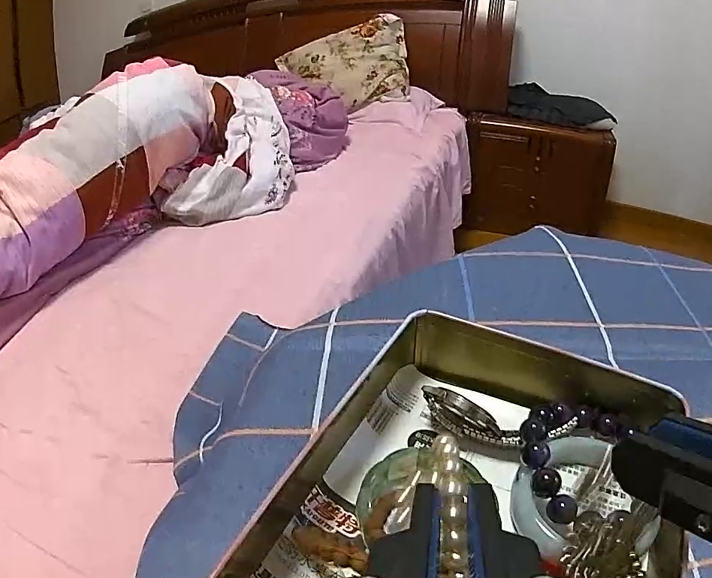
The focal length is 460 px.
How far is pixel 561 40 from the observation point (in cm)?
159.0

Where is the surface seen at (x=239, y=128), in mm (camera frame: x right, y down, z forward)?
(-266, -360, 967)

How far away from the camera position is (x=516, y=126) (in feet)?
4.944

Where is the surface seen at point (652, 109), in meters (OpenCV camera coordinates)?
(1.193, -0.842, 1.587)

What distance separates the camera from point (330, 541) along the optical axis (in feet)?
0.527

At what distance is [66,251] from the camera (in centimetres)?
69.7

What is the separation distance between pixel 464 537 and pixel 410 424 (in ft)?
0.444

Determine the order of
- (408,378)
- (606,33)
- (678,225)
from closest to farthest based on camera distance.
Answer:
1. (408,378)
2. (606,33)
3. (678,225)

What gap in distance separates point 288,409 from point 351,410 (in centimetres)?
5.9

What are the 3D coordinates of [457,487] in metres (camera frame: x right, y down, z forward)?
(0.024, 0.049, 0.106)

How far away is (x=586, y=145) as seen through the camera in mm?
1431

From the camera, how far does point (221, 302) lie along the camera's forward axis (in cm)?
62.0

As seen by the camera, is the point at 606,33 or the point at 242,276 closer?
the point at 242,276

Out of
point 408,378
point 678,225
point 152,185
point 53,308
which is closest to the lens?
point 408,378

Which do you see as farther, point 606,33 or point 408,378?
point 606,33

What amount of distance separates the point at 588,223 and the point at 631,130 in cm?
56.6

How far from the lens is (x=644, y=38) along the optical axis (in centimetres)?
144.6

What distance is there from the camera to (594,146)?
1.420 meters

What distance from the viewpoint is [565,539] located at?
150mm

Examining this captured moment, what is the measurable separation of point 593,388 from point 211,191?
0.799 meters

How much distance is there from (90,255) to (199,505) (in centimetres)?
71.3

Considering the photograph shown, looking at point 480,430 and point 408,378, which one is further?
point 408,378

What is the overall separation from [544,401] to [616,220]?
1.967 meters
